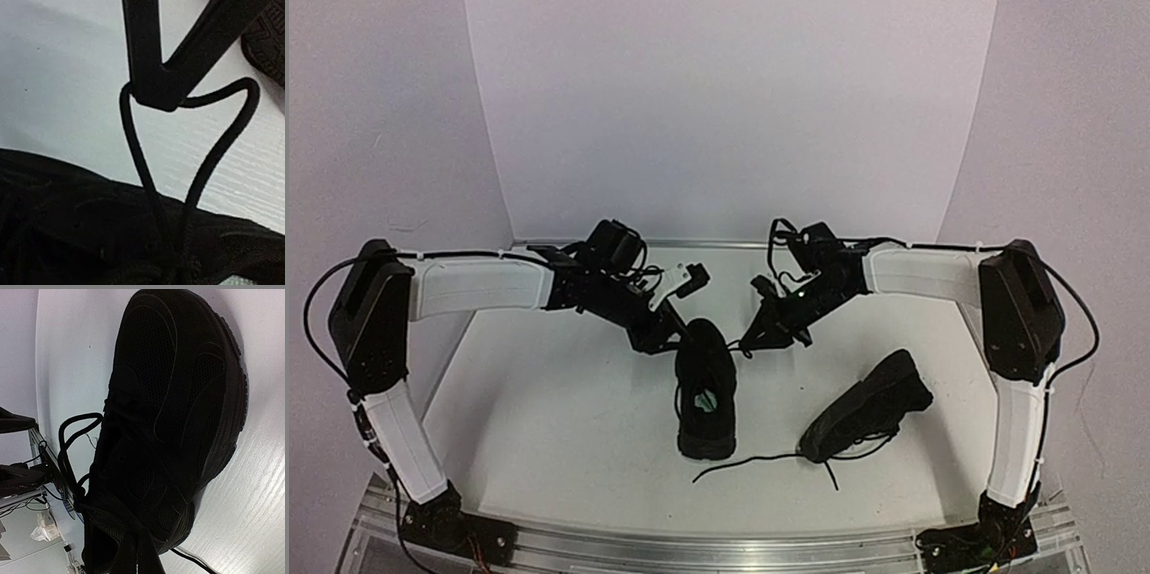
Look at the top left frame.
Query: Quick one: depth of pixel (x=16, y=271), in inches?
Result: about 5.5 inches
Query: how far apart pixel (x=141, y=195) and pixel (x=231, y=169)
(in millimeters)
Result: about 120 millimeters
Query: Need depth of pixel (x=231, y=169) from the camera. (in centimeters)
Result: about 26.5 centimeters
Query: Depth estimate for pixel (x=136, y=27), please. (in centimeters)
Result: about 12.4 centimeters
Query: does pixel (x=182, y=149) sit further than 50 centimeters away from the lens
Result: no
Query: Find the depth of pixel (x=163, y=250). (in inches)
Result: about 5.6 inches
